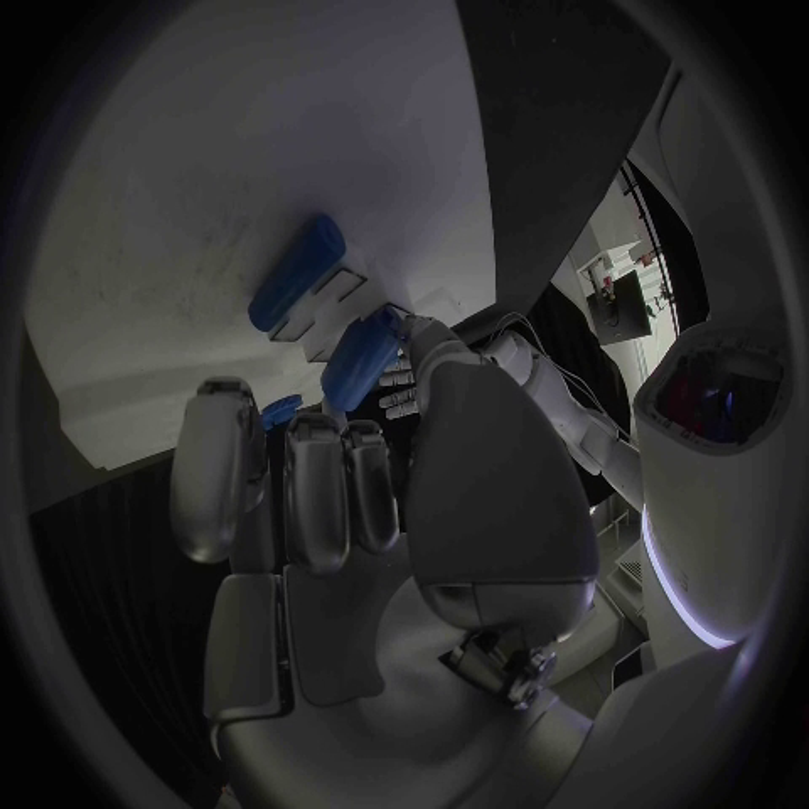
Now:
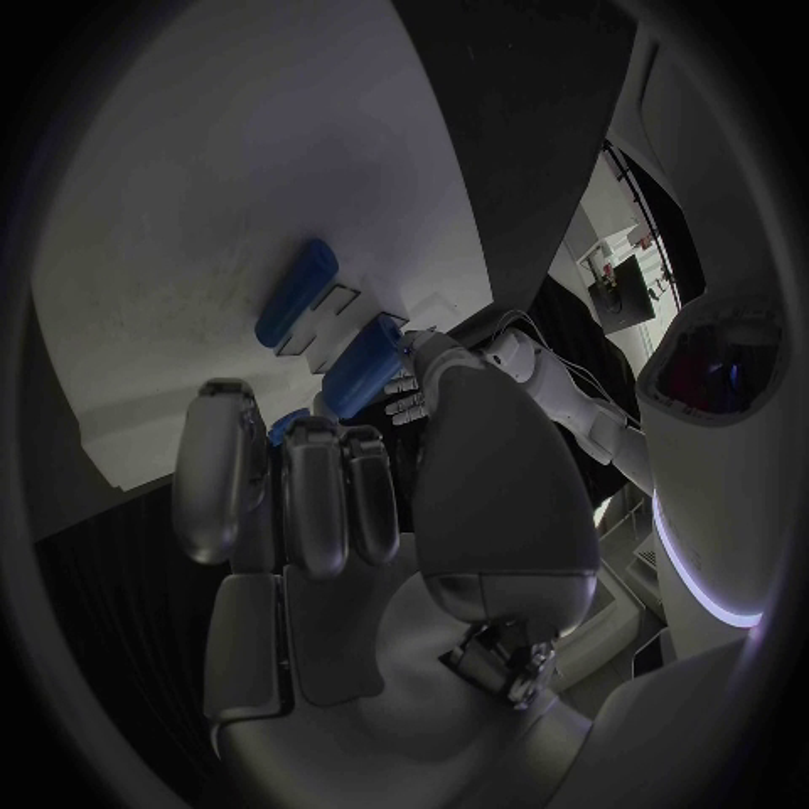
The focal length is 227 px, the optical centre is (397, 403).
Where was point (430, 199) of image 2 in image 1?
[449, 187]
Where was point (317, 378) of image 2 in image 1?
[313, 366]
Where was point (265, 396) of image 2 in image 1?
[257, 382]
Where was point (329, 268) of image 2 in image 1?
[336, 249]
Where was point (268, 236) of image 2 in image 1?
[269, 207]
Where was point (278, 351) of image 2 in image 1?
[273, 336]
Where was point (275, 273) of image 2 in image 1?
[274, 250]
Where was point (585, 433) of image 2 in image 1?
[577, 443]
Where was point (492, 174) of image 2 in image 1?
[516, 170]
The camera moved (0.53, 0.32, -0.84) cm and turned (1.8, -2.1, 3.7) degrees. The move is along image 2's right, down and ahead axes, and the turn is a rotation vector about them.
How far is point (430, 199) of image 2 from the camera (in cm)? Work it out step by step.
Match in image 1: (449, 187)
Lens distortion: too large to triangulate
Depth ≈ 9.1 cm
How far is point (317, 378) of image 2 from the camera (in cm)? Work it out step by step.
Match in image 1: (313, 366)
Lens distortion: small
Corrected for the turn = (313, 366) rotated by (-1.8, 2.1, -3.7) degrees = (321, 379)
Parallax in x = 321 − 317 = 4 px, too small to triangulate
Depth ≈ 23.4 cm
